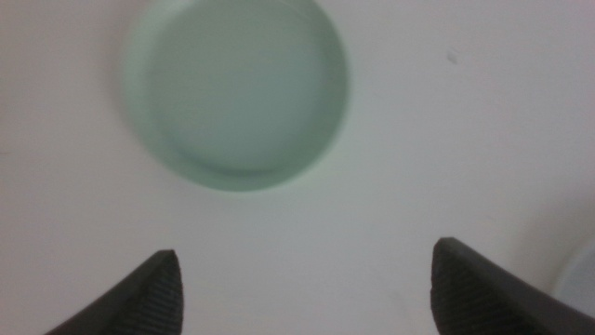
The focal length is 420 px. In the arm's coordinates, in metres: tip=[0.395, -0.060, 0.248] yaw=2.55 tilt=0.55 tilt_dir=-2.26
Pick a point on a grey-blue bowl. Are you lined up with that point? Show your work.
Grey-blue bowl: pixel (580, 274)
Where the gripper would land: (289, 258)
Offset right in the image ≈ 0.230 m
Offset up in the image ≈ -0.018 m
Image right, in the arm's axes = (cos(yaw), sin(yaw)) = (cos(2.55), sin(2.55)) = (-0.830, 0.558)
Image up, in the arm's axes = (-sin(yaw), cos(yaw)) = (-0.558, -0.830)
Move = offset right × image right + offset up × image up = 0.230 × (-0.830, 0.558) + (-0.018) × (-0.558, -0.830) = (-0.181, 0.143) m
New position = tip + move = (0.395, -0.060) + (-0.181, 0.143) = (0.214, 0.083) m
Distance to move = √((-0.181)² + 0.143²) = 0.231 m
Lined up (within 0.02 m)? 0.231 ≥ 0.02, so no
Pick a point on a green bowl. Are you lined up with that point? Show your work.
Green bowl: pixel (236, 93)
Where the gripper would land: (289, 258)
Offset right in the image ≈ -0.042 m
Offset up in the image ≈ 0.140 m
Image right, in the arm's axes = (cos(yaw), sin(yaw)) = (cos(2.55), sin(2.55)) = (-0.830, 0.558)
Image up, in the arm's axes = (-sin(yaw), cos(yaw)) = (-0.558, -0.830)
Move = offset right × image right + offset up × image up = -0.042 × (-0.830, 0.558) + 0.140 × (-0.558, -0.830) = (-0.043, -0.140) m
New position = tip + move = (0.395, -0.060) + (-0.043, -0.140) = (0.352, -0.200) m
Distance to move = √((-0.043)² + (-0.140)²) = 0.146 m
Lined up (within 0.02 m)? 0.146 ≥ 0.02, so no
